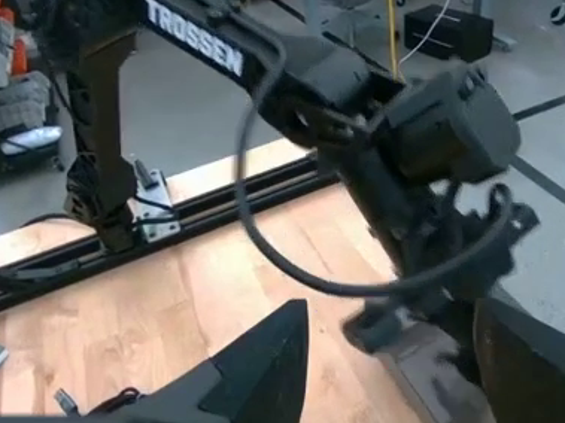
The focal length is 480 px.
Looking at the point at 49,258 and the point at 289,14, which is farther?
the point at 289,14

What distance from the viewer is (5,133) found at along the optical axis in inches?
106.77

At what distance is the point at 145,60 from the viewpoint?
3771 mm

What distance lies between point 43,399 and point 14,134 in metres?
2.493

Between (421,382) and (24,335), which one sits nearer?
(421,382)

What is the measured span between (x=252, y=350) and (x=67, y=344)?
638 mm

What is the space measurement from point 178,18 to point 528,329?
14.25 inches

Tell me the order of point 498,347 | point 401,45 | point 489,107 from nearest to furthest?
point 498,347 < point 489,107 < point 401,45

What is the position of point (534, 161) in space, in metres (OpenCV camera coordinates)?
(1.160, -0.232, 2.097)

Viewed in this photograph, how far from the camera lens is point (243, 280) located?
66.7 centimetres

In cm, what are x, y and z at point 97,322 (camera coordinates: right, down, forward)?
(-23.9, 14.7, 65.8)

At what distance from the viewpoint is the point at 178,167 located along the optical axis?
2.528 metres

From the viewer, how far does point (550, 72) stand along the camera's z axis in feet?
8.827

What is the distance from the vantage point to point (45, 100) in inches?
113.93

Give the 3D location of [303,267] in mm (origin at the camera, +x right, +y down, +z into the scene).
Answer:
(31, 78, 664)

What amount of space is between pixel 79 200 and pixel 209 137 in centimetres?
208.7

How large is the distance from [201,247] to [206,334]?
0.163 meters

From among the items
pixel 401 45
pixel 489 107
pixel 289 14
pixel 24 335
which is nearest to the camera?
pixel 489 107

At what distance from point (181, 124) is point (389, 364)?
256.1cm

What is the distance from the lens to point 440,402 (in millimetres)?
463

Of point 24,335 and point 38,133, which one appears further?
point 38,133

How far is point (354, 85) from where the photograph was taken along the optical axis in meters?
0.345

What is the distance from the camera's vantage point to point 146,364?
0.591 metres
